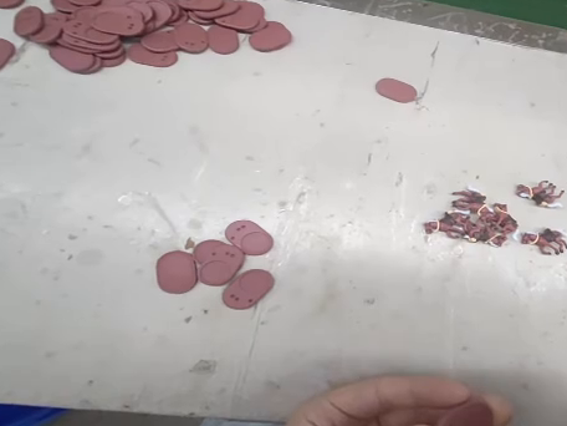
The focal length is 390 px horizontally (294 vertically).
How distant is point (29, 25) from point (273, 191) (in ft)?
0.777

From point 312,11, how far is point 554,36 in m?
0.224

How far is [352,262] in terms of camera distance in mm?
276

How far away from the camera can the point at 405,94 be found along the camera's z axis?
29.6 centimetres

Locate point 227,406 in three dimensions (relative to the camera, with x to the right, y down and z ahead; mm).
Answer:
(-29, 155, 270)

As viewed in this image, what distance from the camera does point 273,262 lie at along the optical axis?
284 millimetres

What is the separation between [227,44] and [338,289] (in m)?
0.265

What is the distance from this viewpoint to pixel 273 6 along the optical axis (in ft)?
1.063

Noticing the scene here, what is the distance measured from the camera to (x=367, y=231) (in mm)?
278

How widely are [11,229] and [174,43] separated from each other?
0.204 metres

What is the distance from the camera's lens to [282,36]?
317 millimetres

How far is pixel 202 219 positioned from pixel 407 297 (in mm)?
159

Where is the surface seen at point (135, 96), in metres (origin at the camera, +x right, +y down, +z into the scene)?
(-0.104, -0.115, 0.323)

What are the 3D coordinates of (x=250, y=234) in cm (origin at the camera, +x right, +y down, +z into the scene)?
(-2.0, 1.9, 28.6)

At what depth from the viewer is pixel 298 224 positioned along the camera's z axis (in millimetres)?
286

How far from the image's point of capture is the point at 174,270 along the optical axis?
28.8cm

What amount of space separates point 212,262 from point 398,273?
0.124 metres

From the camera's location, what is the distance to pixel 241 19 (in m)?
0.319
